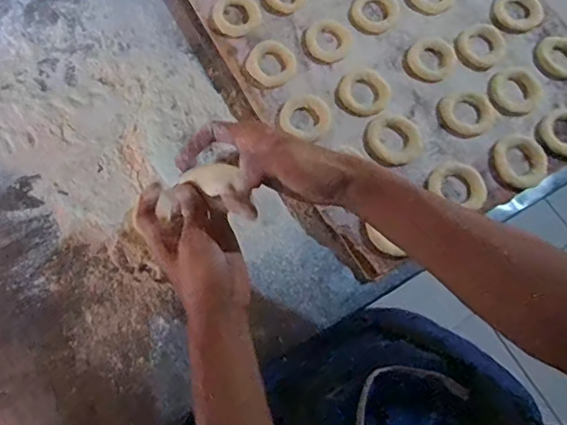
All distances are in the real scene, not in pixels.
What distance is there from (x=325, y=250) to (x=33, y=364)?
331 millimetres

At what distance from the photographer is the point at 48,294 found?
51.9cm

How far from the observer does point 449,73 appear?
0.628 metres

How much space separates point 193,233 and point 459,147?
1.158ft

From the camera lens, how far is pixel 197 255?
0.422 meters

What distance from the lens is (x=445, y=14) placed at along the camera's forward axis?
0.638m

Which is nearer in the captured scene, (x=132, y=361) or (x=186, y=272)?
(x=186, y=272)

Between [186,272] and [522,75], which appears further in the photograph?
[522,75]

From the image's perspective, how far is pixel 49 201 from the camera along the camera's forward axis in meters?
0.532

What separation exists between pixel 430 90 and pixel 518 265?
0.881 ft

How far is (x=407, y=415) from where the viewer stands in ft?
1.592

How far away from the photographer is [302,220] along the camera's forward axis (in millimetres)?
585

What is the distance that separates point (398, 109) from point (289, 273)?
0.761 ft

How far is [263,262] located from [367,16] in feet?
1.099

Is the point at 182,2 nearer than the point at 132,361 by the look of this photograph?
No

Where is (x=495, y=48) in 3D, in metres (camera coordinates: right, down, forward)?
(0.264, -0.209, 0.644)

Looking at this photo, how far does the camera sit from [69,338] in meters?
0.517

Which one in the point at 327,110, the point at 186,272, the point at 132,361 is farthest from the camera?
the point at 327,110

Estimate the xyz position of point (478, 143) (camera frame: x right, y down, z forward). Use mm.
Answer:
(223, -85, 614)

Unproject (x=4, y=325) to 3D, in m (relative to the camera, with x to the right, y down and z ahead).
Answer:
(-0.293, 0.119, 0.508)

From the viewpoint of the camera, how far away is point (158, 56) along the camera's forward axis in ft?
1.940

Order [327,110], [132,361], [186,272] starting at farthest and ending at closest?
[327,110] → [132,361] → [186,272]

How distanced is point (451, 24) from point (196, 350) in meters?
0.502
